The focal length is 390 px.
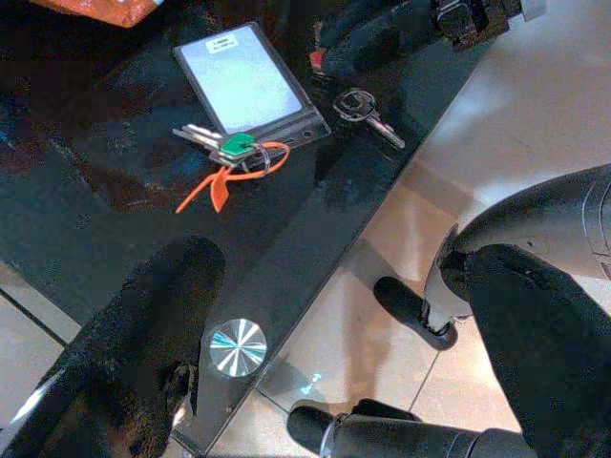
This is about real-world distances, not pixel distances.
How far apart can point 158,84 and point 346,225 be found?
0.146 m

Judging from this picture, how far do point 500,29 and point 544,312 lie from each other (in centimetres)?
15.3

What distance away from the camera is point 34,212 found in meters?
0.208

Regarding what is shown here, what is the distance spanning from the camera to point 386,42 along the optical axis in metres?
0.194

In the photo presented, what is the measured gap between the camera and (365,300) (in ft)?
2.489

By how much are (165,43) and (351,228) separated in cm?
17.2

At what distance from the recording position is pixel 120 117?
9.11 inches

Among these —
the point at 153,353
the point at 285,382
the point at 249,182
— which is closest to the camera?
the point at 153,353

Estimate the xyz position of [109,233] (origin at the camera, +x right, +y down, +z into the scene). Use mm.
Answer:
(-106, 1, 206)

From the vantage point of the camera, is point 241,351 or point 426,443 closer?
point 241,351

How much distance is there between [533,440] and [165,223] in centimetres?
18.7

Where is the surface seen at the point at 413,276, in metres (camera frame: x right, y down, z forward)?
(0.211, 0.092, 0.783)

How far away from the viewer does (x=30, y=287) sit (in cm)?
20.4

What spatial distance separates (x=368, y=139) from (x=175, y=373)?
0.196 meters

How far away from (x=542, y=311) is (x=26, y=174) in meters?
0.251

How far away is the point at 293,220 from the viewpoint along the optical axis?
216 mm

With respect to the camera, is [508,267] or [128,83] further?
[128,83]

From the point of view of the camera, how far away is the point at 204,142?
21.8 centimetres

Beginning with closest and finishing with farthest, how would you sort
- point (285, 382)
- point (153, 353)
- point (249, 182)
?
point (153, 353) < point (249, 182) < point (285, 382)

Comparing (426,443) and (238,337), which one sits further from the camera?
(426,443)

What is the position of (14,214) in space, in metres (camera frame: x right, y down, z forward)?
(-0.157, -0.009, 0.207)

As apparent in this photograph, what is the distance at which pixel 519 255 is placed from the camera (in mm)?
83

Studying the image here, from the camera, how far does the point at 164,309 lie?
0.227ft
